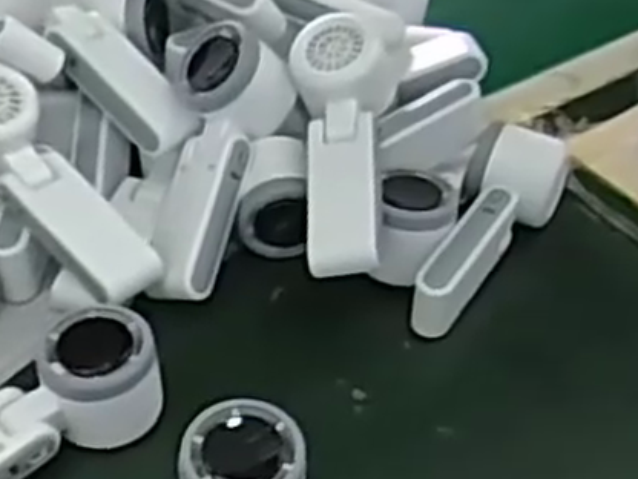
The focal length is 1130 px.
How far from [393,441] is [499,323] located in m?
0.111

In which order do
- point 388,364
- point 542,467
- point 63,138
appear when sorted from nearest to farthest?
point 542,467 < point 388,364 < point 63,138

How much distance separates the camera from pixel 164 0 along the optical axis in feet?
2.513

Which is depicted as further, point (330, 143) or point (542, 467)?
point (330, 143)

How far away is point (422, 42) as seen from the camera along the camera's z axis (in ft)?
2.448

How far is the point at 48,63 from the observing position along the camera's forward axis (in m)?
0.664

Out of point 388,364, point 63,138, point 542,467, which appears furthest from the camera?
point 63,138

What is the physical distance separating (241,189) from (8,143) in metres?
0.133

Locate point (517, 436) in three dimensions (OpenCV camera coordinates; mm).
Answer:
(106, 105, 596)

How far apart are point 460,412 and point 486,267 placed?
0.345 feet

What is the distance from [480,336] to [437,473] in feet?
0.346

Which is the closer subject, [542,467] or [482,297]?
[542,467]

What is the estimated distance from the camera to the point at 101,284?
618mm

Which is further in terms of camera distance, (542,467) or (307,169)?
(307,169)

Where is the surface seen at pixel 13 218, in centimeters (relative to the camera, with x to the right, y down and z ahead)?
(-17.3, -1.1, 65.4)

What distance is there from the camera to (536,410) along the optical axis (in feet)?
1.996

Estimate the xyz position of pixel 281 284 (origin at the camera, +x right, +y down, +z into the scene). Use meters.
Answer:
(-0.022, 0.027, 0.679)

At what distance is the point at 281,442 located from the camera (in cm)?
52.3

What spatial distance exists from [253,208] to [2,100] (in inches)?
6.01

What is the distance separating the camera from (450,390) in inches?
24.46

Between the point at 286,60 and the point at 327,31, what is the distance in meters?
0.030

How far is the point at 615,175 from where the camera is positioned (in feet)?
2.582

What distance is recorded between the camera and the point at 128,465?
0.576 m
